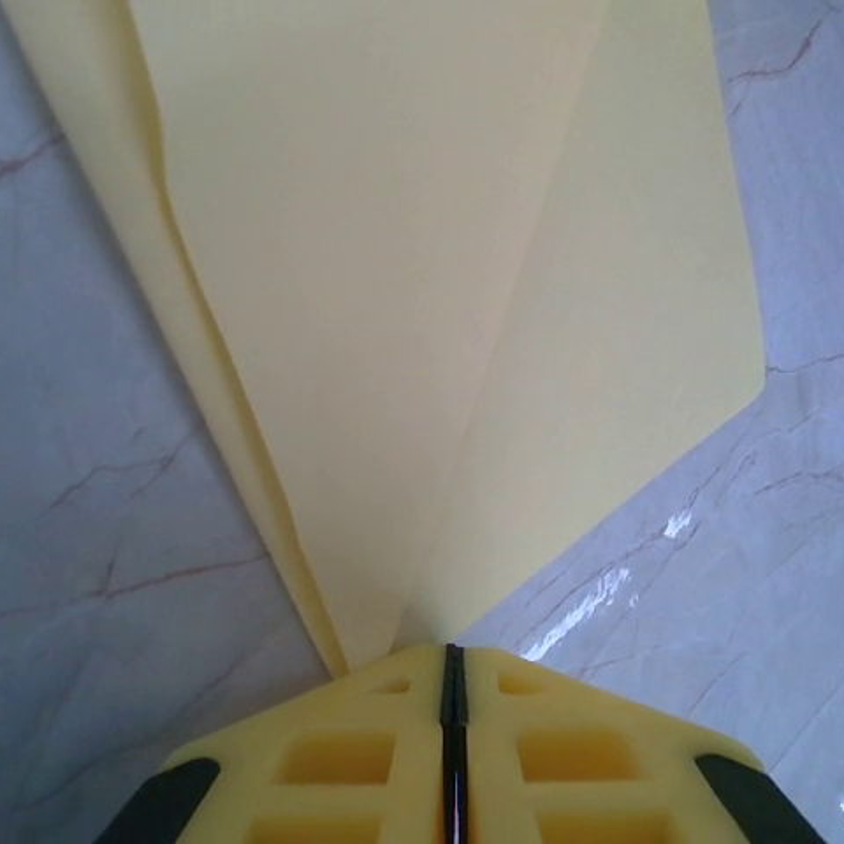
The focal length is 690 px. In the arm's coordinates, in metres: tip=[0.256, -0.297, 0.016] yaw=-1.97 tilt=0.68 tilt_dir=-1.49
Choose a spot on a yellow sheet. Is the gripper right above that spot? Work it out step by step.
Yellow sheet: at (431, 238)
Spot straight below the gripper: (443, 678)
Gap right in the image ~ -0.002 m
Gap up in the image ~ 0.059 m
Image right, in the arm's axes = (cos(yaw), sin(yaw)) = (cos(-1.97), sin(-1.97)) = (-0.389, -0.921)
Image up, in the arm's axes = (-sin(yaw), cos(yaw)) = (0.921, -0.389)
Move = gap right * image right + gap up * image up = -0.002 * (-0.389, -0.921) + 0.059 * (0.921, -0.389) = (0.055, -0.021) m
Target = tip + move = (0.256, -0.297) + (0.055, -0.021) = (0.311, -0.318) m
Distance to move = sqrt(0.055**2 + (-0.021)**2) = 0.059 m
Lined up (within 0.02 m)? 0.059 >= 0.02, so no
